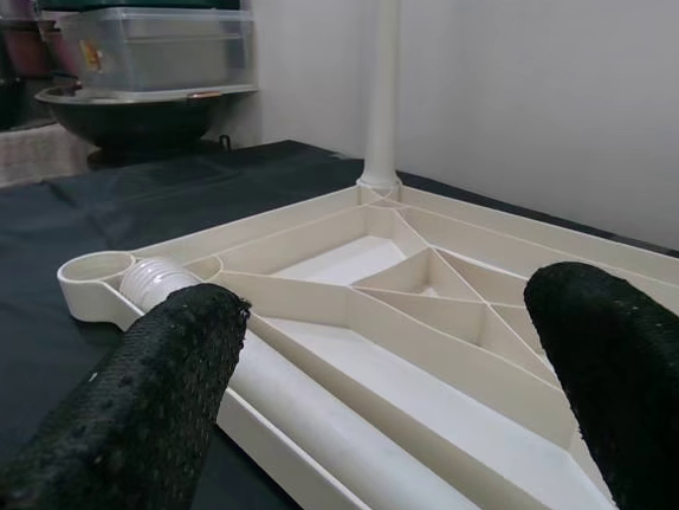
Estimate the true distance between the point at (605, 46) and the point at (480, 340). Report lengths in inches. 15.8 in
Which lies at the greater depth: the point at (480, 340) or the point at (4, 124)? the point at (4, 124)
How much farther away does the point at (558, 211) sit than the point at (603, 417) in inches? 20.5 in
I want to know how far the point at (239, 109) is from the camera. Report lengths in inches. 40.7 in
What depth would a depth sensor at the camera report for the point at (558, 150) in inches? 22.8 in
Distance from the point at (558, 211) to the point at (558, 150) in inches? 2.9 in
